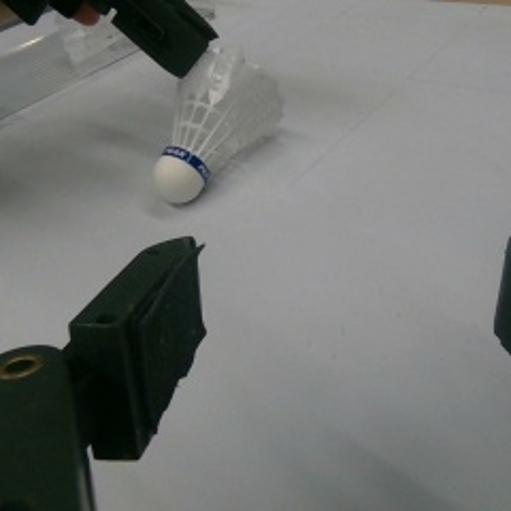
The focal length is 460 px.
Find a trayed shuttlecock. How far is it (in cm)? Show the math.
Location: (228, 99)
Opposite edges: (157, 188), (260, 69)
Apparent span = √((260 − 157)² + (188 − 69)²) = 157 px
Actual span ≈ 8.2 cm
Depth = focal length × actual span ÷ apparent span = 460 × 8.2 ÷ 157 = 24.0 cm
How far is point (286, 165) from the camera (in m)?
0.251
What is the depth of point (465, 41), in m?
0.340
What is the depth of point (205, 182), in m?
0.230
